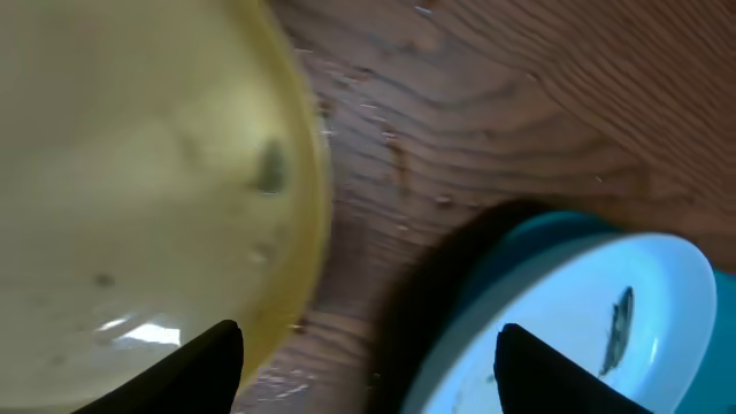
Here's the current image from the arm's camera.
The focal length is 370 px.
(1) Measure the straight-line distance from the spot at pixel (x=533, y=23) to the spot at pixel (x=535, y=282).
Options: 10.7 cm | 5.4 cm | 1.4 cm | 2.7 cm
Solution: 10.7 cm
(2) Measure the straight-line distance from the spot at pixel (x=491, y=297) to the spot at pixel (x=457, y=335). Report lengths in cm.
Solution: 2.1 cm
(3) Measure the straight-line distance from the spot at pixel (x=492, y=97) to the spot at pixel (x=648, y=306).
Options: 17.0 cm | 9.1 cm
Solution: 17.0 cm
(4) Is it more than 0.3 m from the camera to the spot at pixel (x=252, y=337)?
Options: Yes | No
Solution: No
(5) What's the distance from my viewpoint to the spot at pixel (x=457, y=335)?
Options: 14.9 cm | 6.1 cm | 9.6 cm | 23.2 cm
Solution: 14.9 cm
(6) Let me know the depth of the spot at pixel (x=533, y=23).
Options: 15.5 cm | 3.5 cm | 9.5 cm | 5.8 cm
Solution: 15.5 cm
